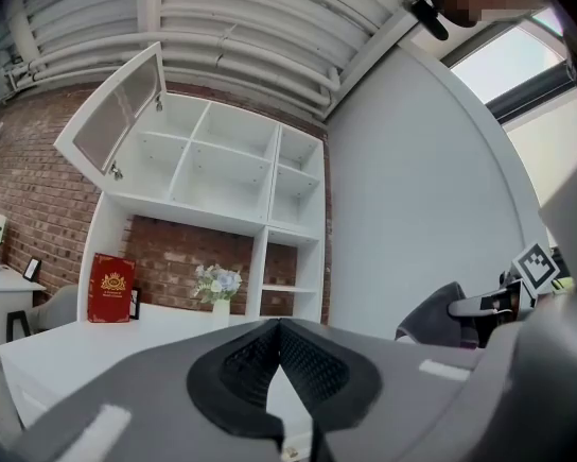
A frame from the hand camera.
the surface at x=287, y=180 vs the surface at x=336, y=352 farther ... the surface at x=287, y=180
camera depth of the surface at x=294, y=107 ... 142.3 centimetres
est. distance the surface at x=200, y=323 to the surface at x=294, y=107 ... 193.5 centimetres
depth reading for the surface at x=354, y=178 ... 112.9 centimetres
